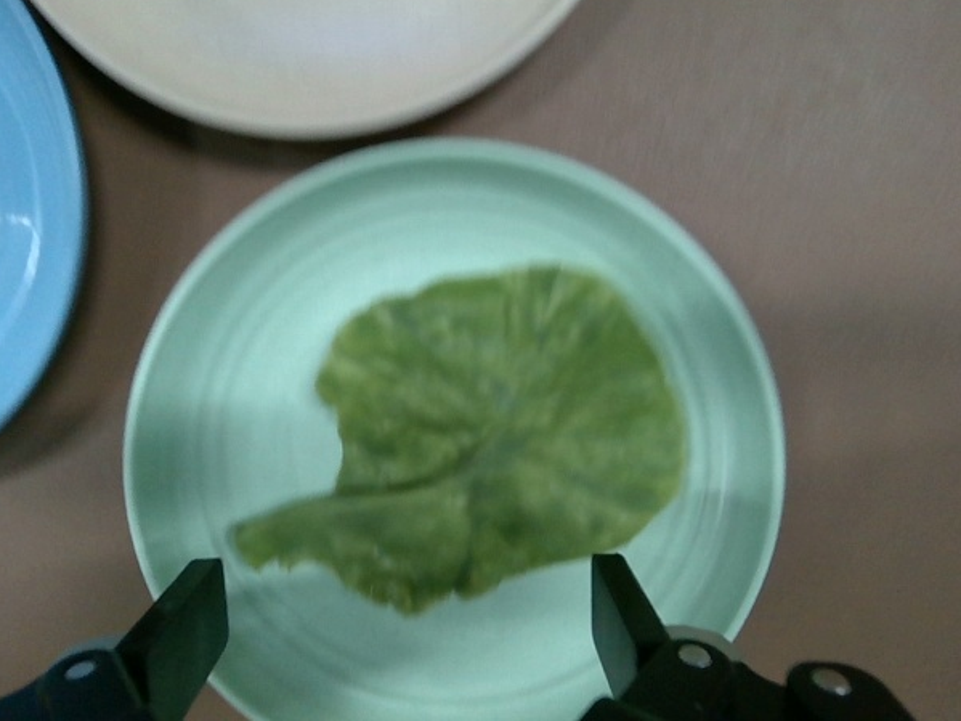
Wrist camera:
Input: What distance is the lettuce from the robot's fingertips?
a. 5.0 centimetres b. 1.1 centimetres c. 0.5 centimetres d. 2.3 centimetres
Output: a
Input: I need to know whether the mint plate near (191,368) is less than 7 centimetres from the hand's fingertips.
a. Yes b. No
Output: b
